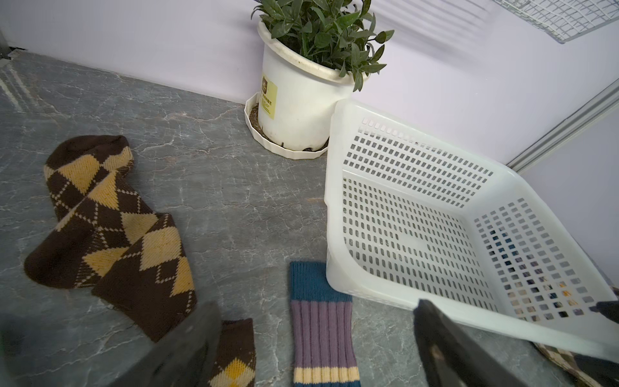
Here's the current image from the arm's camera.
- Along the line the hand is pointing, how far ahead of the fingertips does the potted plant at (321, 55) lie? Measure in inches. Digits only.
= 9.4
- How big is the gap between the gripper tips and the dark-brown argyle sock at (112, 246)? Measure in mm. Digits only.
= 208
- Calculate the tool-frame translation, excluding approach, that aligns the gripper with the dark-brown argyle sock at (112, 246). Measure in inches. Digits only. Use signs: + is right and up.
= [-7.1, -1.7]
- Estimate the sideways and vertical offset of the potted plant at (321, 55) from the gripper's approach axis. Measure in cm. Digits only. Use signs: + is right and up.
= [+1.1, +10.6]
